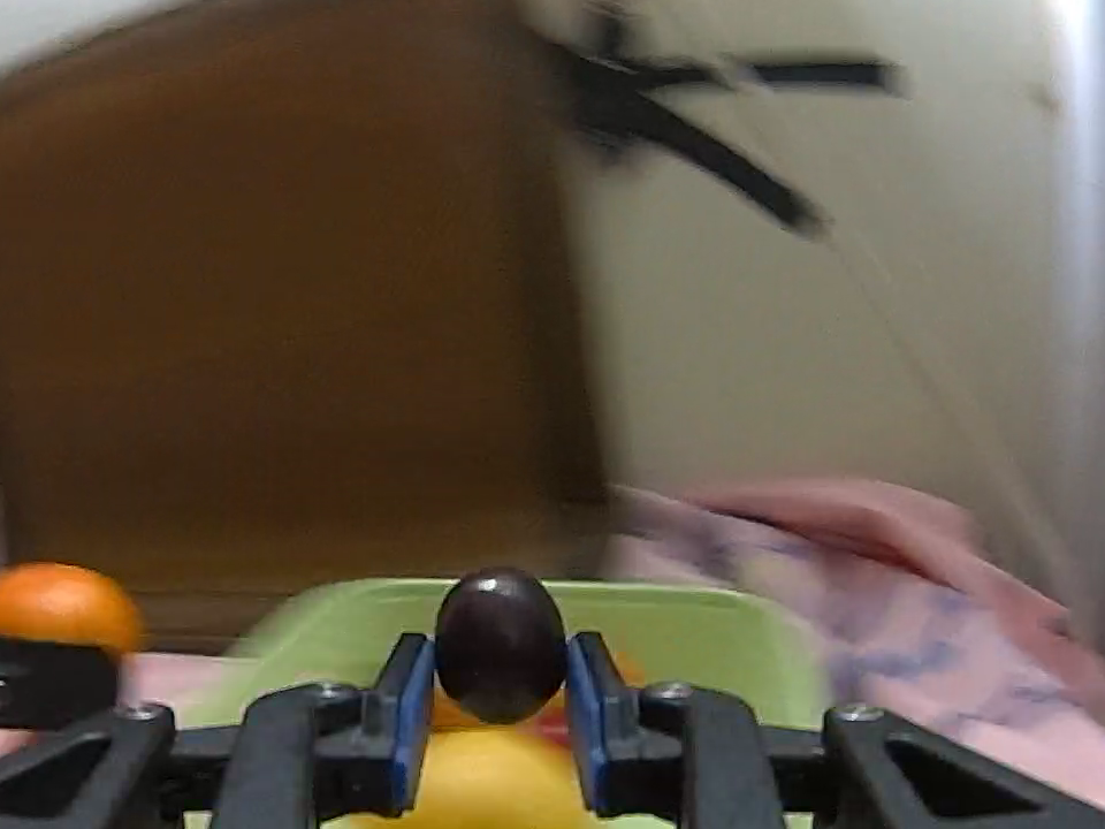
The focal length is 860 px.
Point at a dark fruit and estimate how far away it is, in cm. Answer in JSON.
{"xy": [500, 634], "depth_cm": 13.7}
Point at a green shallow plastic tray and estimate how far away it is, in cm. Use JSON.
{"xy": [723, 639], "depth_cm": 29.3}
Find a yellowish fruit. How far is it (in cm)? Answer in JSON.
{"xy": [500, 816], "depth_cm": 17.8}
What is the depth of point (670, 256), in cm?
41.4
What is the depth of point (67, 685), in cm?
12.7
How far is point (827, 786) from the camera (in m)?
0.085
